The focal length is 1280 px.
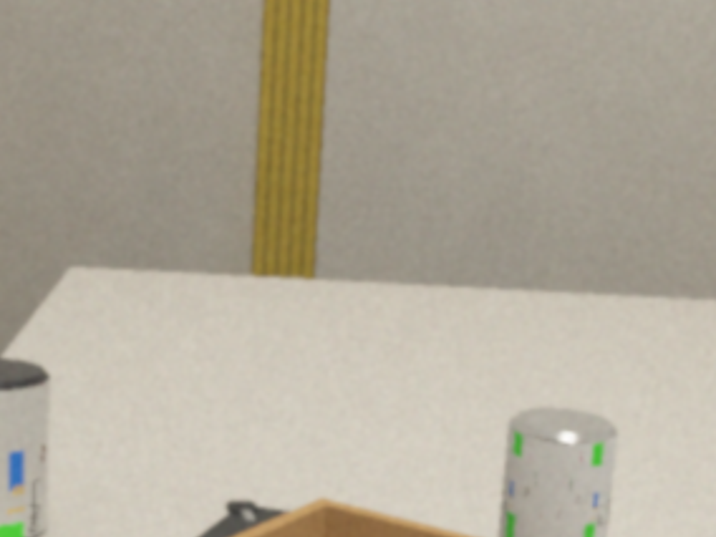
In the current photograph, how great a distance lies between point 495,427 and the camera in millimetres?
1192

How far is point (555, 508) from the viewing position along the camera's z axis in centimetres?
73.0

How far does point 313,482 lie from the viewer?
0.999 metres

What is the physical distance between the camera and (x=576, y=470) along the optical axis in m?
0.727

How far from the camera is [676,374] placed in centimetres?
147.1

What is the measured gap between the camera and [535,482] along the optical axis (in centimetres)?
73.3

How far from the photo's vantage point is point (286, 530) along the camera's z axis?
2.266 feet

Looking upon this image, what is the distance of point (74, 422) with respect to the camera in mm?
1129
